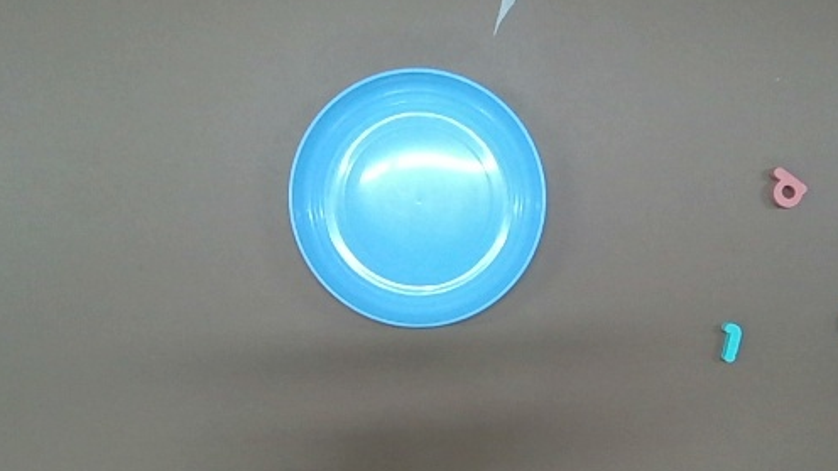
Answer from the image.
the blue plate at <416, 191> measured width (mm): 198
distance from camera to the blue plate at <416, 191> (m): 0.521
